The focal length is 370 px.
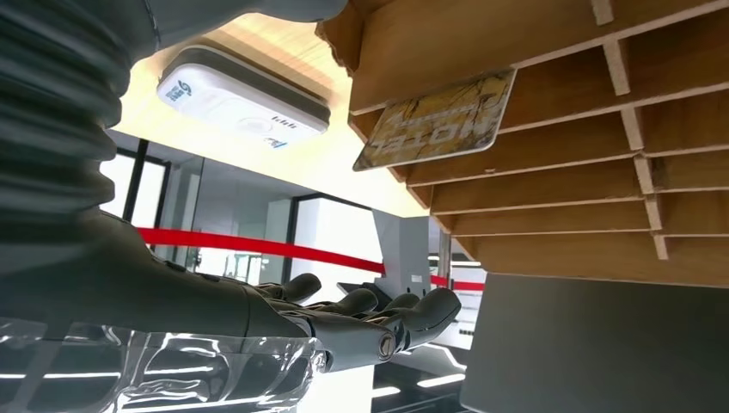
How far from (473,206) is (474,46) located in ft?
0.277

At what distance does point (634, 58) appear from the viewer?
0.112 meters

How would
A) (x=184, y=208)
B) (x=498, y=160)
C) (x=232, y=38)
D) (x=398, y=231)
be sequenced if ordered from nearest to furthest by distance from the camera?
1. (x=498, y=160)
2. (x=232, y=38)
3. (x=398, y=231)
4. (x=184, y=208)

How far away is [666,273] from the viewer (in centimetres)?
16.9

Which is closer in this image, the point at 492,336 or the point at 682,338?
the point at 682,338

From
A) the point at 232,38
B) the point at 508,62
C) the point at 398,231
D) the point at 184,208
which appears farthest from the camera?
the point at 184,208

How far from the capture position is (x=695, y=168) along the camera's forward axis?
0.131 metres

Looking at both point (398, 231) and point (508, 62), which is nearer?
point (508, 62)

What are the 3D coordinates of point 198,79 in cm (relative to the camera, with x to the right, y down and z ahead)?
(-11.4, -9.1, 25.5)

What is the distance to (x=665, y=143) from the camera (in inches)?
4.82

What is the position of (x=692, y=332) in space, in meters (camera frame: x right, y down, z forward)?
(0.184, 0.068, 0.204)

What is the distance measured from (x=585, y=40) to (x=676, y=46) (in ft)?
0.100

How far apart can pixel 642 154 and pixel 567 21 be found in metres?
0.055

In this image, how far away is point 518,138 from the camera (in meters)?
0.158

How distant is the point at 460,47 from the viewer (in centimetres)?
13.0

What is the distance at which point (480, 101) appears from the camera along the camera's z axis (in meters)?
0.116

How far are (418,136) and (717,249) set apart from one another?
0.471 ft

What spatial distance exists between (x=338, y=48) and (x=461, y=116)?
7.3 centimetres

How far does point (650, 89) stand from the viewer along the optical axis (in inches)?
4.20

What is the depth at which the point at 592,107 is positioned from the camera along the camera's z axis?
0.386 ft

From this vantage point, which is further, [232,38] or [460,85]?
[232,38]

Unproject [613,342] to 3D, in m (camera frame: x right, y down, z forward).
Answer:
(0.154, 0.080, 0.226)

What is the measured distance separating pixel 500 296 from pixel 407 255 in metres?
1.260
